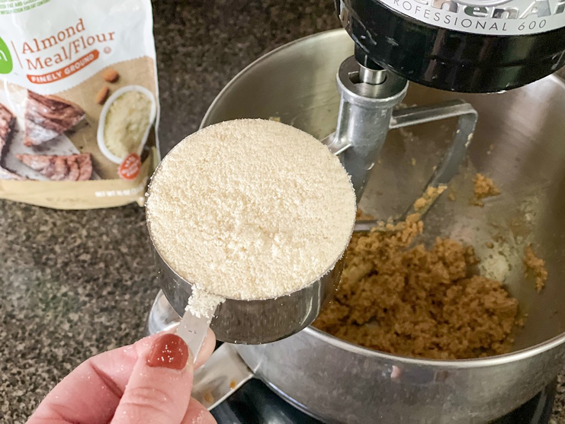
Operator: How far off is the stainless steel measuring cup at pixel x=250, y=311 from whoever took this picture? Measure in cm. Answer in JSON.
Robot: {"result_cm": 35.1}
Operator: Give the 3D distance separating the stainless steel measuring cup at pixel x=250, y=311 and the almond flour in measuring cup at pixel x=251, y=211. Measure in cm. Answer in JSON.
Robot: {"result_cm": 4.1}
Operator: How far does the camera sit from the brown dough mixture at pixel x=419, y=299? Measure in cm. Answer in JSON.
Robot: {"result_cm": 50.3}
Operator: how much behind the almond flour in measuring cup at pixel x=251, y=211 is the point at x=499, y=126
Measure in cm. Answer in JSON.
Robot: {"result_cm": 14.2}
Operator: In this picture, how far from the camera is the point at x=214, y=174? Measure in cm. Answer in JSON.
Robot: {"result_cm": 37.3}
